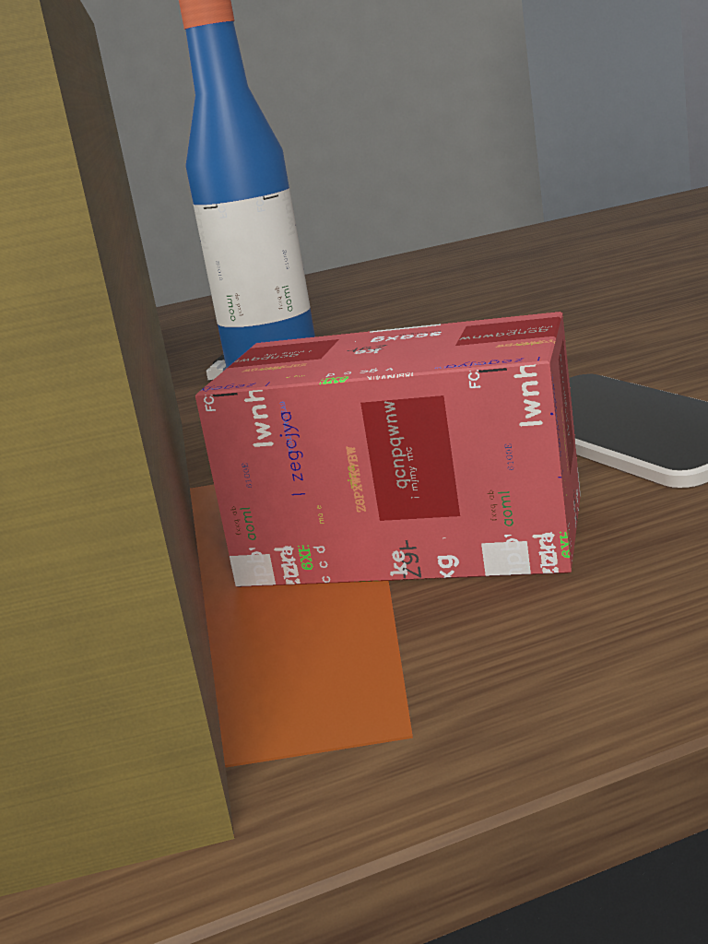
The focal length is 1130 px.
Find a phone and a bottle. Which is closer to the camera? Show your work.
Phone: at (641, 430), depth ≈ 50.1 cm
Bottle: at (241, 194), depth ≈ 66.9 cm
Depths: 50.1 < 66.9
Closer to the camera: phone
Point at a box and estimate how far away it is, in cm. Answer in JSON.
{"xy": [397, 454], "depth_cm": 39.5}
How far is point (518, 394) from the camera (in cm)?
37.7
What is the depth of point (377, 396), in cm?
38.9
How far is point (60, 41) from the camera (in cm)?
26.2
